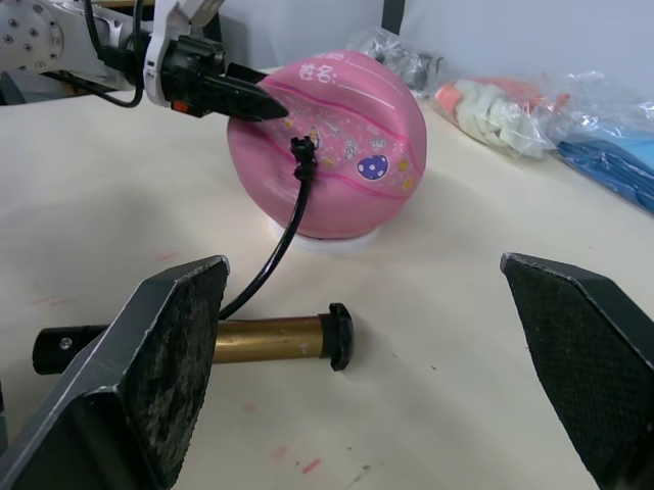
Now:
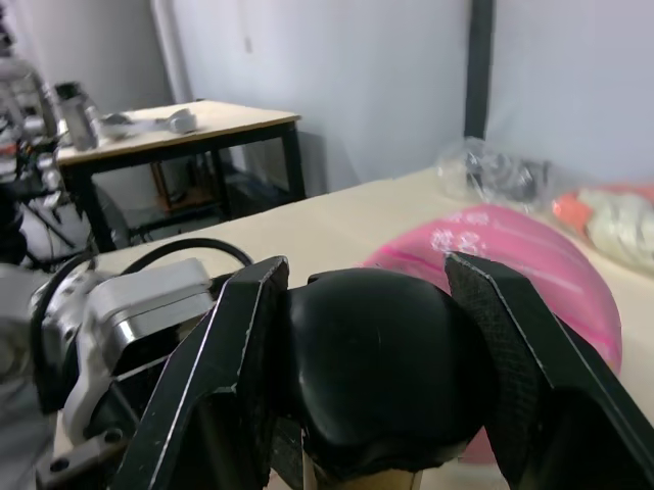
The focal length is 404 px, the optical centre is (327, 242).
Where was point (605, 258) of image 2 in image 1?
[465, 135]
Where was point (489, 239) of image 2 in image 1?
[339, 70]
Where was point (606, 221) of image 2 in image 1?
[469, 103]
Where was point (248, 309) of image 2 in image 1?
on the gripper
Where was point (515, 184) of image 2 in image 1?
[409, 71]
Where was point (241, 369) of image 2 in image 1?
on the gripper
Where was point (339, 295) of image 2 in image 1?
moved
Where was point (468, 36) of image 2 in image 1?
out of view
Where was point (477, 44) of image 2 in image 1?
out of view
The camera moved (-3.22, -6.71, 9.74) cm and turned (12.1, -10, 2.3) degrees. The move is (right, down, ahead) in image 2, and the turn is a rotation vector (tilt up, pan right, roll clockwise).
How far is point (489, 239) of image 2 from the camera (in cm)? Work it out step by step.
Match in image 1: (339, 70)
Lens distortion: small
With the camera's turn undone = (339, 70) rotated by (-12.1, 10, -2.3) degrees = (403, 160)
Parallax in x = 403 - 489 = -86 px
Pixels from centre = 403 - 327 = 76 px
Depth = (focal length * move right - pixels from centre * move ahead) / parallax = (404 * (-3.22) - 76 * 9.74) / (-86) = (-1300.88 - 740.24) / (-86) = -2041.12 / (-86) = 23.7 cm
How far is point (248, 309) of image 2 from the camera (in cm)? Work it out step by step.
Match in image 1: it moves with the camera, so can't triangulate
Depth by eye ≈ 7.0 cm
